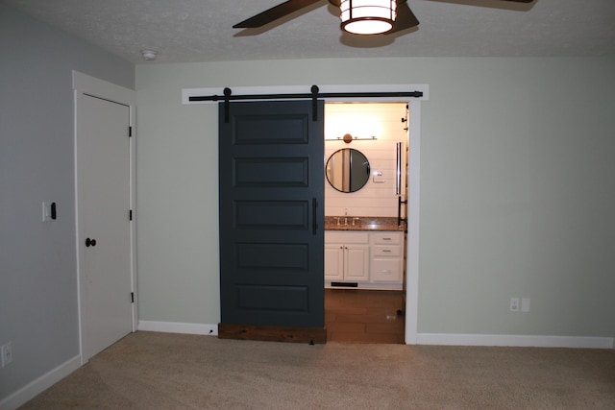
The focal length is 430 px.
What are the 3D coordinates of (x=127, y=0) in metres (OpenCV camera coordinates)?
(-1.03, -1.17, 2.46)

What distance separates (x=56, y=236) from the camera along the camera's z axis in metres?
2.97

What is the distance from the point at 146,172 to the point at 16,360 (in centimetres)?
179

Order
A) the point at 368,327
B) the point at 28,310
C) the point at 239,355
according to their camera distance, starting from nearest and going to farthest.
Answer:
the point at 28,310
the point at 239,355
the point at 368,327

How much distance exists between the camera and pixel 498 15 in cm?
268

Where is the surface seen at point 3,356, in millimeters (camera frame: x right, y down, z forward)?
(-1799, 898, 2561)

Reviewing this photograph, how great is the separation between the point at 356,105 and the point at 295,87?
2031mm

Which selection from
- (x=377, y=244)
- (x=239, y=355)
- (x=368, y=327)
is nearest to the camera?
(x=239, y=355)

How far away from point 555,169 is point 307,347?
2544 millimetres

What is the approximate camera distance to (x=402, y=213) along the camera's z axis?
5.69 m

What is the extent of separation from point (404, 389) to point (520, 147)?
2160mm

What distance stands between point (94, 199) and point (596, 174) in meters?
4.05

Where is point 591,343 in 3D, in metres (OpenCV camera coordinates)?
(2.39, 1.16, 3.64)

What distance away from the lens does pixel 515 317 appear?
12.0 ft

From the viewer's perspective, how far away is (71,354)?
124 inches

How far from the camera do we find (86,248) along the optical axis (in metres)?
3.28

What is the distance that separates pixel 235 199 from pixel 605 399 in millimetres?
3037

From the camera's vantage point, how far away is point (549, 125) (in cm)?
357

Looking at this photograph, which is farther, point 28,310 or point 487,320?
point 487,320

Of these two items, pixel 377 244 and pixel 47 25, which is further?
pixel 377 244

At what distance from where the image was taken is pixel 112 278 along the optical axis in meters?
3.62

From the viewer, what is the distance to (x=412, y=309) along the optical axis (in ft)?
12.2

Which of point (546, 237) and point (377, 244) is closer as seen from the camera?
point (546, 237)
